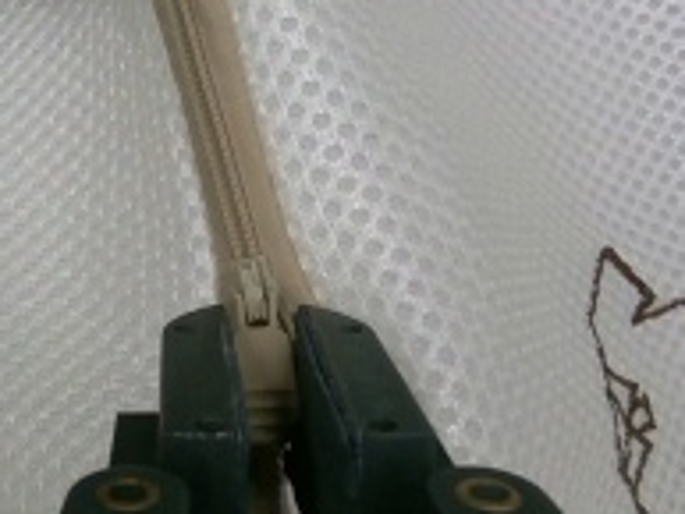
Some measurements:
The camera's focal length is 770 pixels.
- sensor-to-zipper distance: 109 millimetres
